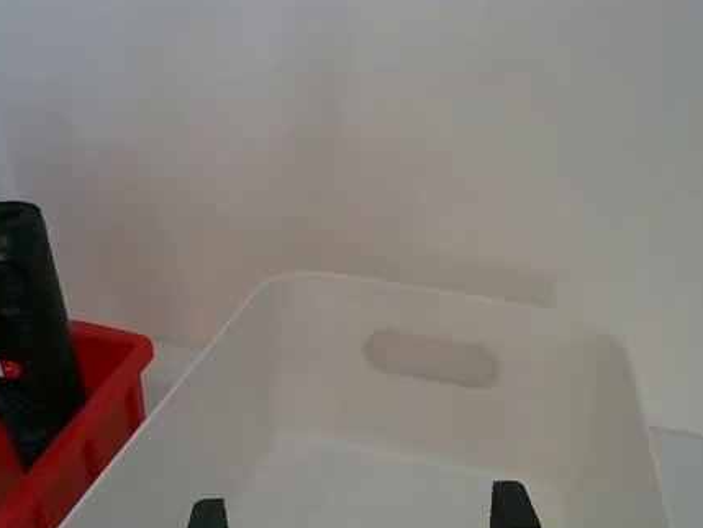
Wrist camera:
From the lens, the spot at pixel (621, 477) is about 27.4 cm away.
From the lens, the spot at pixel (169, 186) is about 44.3 cm away.
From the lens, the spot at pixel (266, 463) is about 37.5 cm away.
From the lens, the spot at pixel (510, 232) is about 40.3 cm away.
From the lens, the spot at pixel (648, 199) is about 37.5 cm away.
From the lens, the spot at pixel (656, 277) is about 39.3 cm away.
